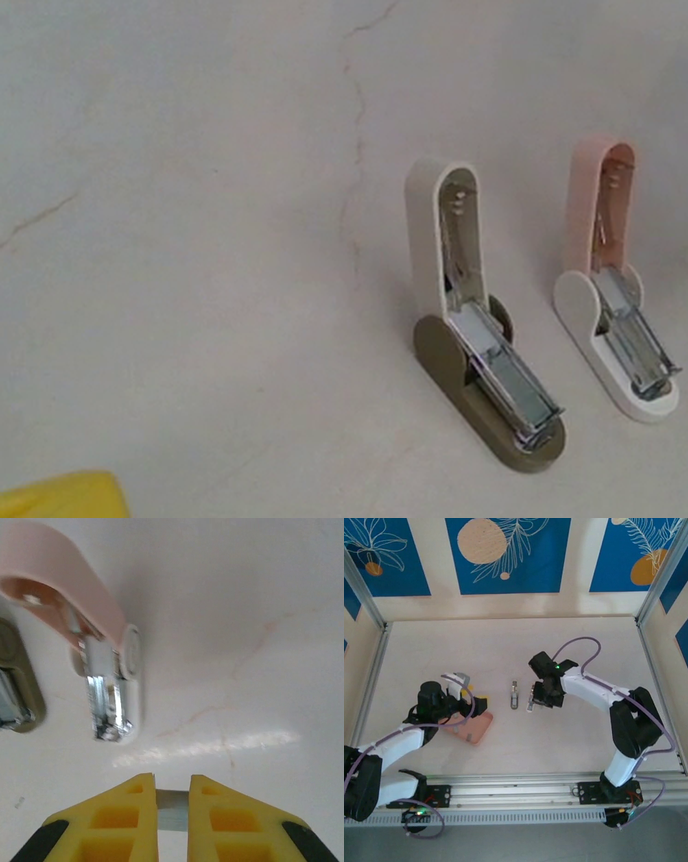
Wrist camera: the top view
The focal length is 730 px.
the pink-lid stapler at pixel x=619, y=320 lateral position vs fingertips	6.8 cm right
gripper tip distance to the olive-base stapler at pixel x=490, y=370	15.9 cm
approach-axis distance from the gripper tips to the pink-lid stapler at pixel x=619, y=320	17.7 cm
